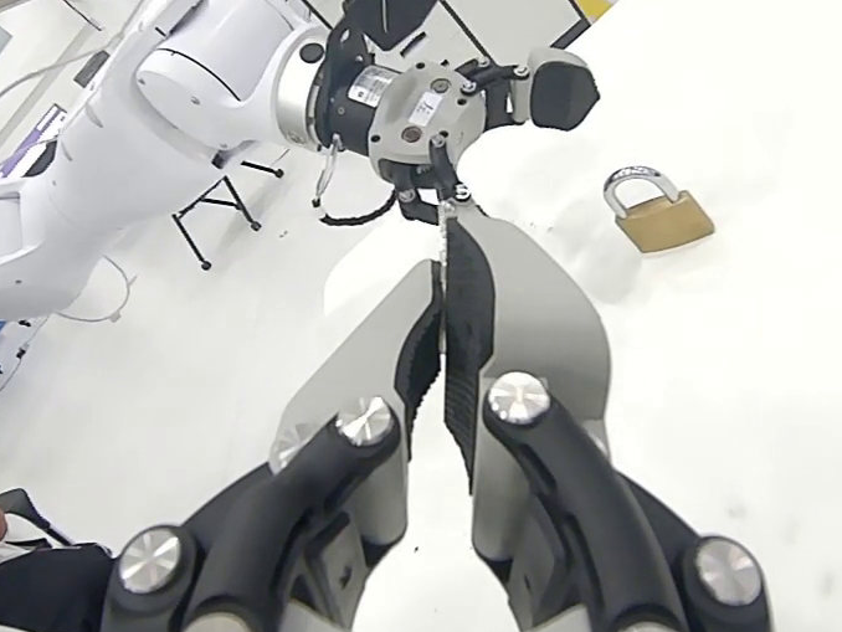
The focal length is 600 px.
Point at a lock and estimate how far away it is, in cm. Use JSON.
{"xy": [658, 215], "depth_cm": 33.0}
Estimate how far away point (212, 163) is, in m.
0.420
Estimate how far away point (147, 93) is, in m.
0.379
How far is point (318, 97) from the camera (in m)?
0.353
